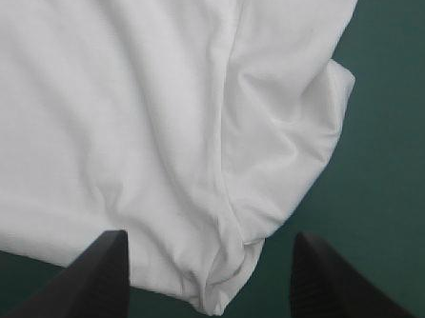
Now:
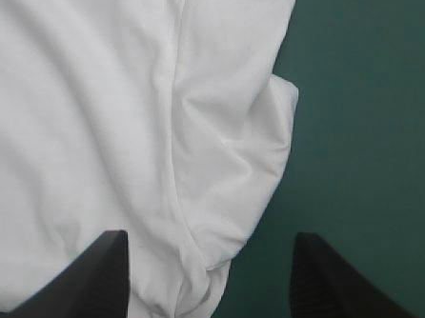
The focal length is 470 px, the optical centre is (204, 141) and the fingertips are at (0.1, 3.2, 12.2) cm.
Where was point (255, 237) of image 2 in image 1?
[290, 222]
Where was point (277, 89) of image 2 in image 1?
[334, 74]
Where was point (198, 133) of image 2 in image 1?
[250, 110]
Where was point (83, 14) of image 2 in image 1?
out of view
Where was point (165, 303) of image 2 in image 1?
[198, 270]
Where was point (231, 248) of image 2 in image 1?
[268, 226]
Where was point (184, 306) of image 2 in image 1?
[216, 275]
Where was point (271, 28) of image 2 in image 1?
[335, 11]
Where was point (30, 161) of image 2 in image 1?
[80, 118]
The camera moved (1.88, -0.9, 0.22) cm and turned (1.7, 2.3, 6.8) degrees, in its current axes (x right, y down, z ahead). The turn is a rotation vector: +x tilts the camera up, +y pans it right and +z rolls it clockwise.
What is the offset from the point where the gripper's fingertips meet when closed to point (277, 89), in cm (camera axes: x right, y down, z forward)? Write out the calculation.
Same point in image 1: (334, 74)
Lens distortion: small
Corrected for the turn = (334, 74) rotated by (-1.7, -2.3, -6.8) degrees = (306, 75)
Parallax in x = 306 - 277 = 29 px
Pixels from centre = 306 - 204 = 102 px
Depth = (focal length * move right - pixels from centre * move ahead) / parallax = (470 * 1.88 - 102 * 0.22) / 29 = (883.6 - 22.44) / 29 = 861.16 / 29 = 29.7 cm
Right of the camera = (x - centre x) * depth / focal length = (277 - 204) * 29.7 / 470 = 4.6 cm
Down from the camera = (y - centre y) * depth / focal length = (89 - 141) * 29.7 / 470 = -3.3 cm
From the fingertips = (right, down, depth) - fingertips = (4.6, -3.3, 29.7) - (0.1, 3.2, 12.2) = (4.5, -6.5, 17.5) cm
Between the fingers? no
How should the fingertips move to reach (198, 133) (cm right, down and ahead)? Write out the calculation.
Same point in image 1: (250, 110)
Lens distortion: small
Corrected for the turn = (250, 110) rotated by (-1.7, -2.3, -6.8) degrees = (228, 120)
Parallax in x = 228 - 198 = 30 px
Pixels from centre = 228 - 204 = 24 px
Depth = (focal length * move right - pixels from centre * move ahead) / parallax = (470 * 1.88 - 24 * 0.22) / 30 = (883.6 - 5.28) / 30 = 878.32 / 30 = 29.3 cm
Right of the camera = (x - centre x) * depth / focal length = (198 - 204) * 29.3 / 470 = -0.4 cm
Down from the camera = (y - centre y) * depth / focal length = (133 - 141) * 29.3 / 470 = -0.5 cm
From the fingertips = (right, down, depth) - fingertips = (-0.4, -0.5, 29.3) - (0.1, 3.2, 12.2) = (-0.5, -3.7, 17.1) cm
Between the fingers? no
